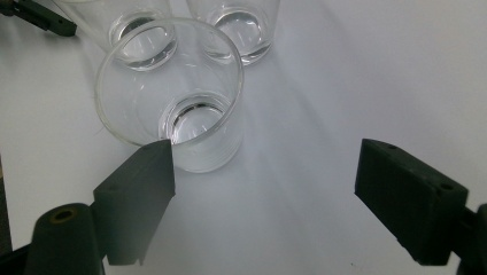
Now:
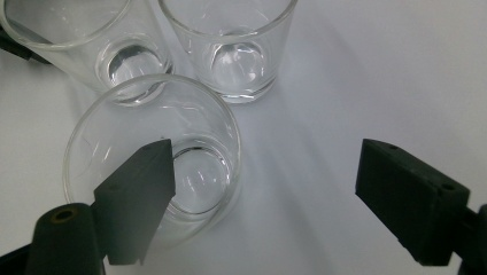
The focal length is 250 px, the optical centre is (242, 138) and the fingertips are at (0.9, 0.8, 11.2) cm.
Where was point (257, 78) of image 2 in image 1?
[255, 44]
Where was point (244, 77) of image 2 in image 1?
[242, 44]
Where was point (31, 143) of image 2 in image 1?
[50, 107]
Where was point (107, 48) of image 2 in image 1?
[120, 19]
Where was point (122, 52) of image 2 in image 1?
[133, 23]
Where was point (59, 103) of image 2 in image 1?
[74, 71]
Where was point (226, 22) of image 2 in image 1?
out of view
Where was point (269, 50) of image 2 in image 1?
[265, 19]
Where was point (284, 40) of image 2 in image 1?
[278, 8]
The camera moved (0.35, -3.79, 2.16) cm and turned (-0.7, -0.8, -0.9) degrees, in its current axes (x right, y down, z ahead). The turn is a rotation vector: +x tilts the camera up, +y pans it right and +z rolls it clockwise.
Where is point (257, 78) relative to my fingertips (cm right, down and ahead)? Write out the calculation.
In image 1: (255, 44)
Lens distortion: small
Without the rotation = (255, 44) rotated by (0.7, 0.8, 0.9) degrees = (260, 41)
Parallax in y = 41 - 78 = -37 px
Pixels from centre = 41 - 138 = -97 px
Depth = (focal length × move down - pixels from centre × move ahead) / parallax = (250 × (-3.79) - (-97) × 2.16) / (-37) = (-947.5 - (-209.52)) / (-37) = -737.98 / (-37) = 19.9 cm
Right of the camera = (x - centre x) × depth / focal length = (257 - 242) × 19.9 / 250 = 1.2 cm
Down from the camera = (y - centre y) × depth / focal length = (78 - 138) × 19.9 / 250 = -4.8 cm
From the fingertips = (right, down, depth) - fingertips = (1.2, -4.8, 19.9) - (0.9, 0.8, 11.2) = (0.3, -5.6, 8.7) cm
If I closed now, would that point be between the fingertips? no
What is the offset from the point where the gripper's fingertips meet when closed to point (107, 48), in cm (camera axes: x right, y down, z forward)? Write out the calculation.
In image 1: (120, 19)
Lens distortion: small
Without the rotation = (120, 19) rotated by (0.7, 0.8, 0.9) degrees = (125, 14)
Parallax in y = 14 - 48 = -34 px
Pixels from centre = 14 - 138 = -124 px
Depth = (focal length × move down - pixels from centre × move ahead) / parallax = (250 × (-3.79) - (-124) × 2.16) / (-34) = (-947.5 - (-267.84)) / (-34) = -679.66 / (-34) = 20.0 cm
Right of the camera = (x - centre x) × depth / focal length = (107 - 242) × 20.0 / 250 = -10.8 cm
Down from the camera = (y - centre y) × depth / focal length = (48 - 138) × 20.0 / 250 = -7.2 cm
From the fingertips = (right, down, depth) - fingertips = (-10.8, -7.2, 20.0) - (0.9, 0.8, 11.2) = (-11.7, -8.0, 8.8) cm
If I closed now, would that point be between the fingertips? no
